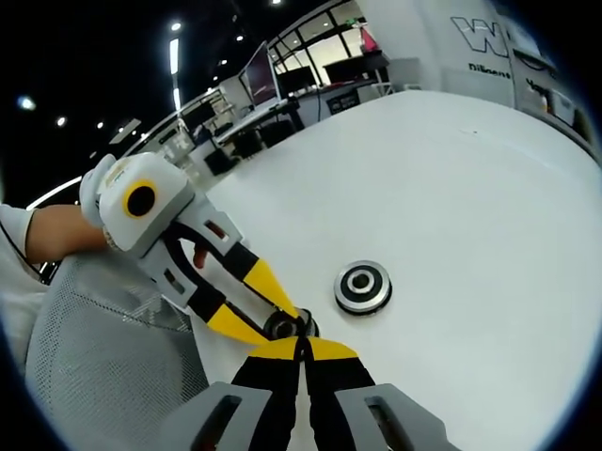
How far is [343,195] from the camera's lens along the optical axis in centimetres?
25.0

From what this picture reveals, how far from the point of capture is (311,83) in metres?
1.859

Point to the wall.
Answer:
(475,32)

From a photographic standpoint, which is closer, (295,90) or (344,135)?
(344,135)

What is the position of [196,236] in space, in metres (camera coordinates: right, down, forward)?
(-0.086, -0.002, 0.143)

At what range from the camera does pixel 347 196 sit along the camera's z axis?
0.244 metres

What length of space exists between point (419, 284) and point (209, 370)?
204 millimetres

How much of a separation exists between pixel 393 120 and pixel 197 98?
4616 mm

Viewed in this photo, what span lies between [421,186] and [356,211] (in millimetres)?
92

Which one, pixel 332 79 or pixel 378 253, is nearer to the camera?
pixel 378 253

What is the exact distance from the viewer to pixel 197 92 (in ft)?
9.719

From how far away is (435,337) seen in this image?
0.103m

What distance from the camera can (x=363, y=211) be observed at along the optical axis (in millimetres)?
215

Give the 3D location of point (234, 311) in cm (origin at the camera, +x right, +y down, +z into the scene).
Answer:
(-4.8, 5.0, 12.7)

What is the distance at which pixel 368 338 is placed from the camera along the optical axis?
12.5 cm

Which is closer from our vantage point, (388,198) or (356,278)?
(356,278)

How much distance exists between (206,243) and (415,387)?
18.3 centimetres

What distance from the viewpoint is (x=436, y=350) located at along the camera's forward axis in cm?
9.7
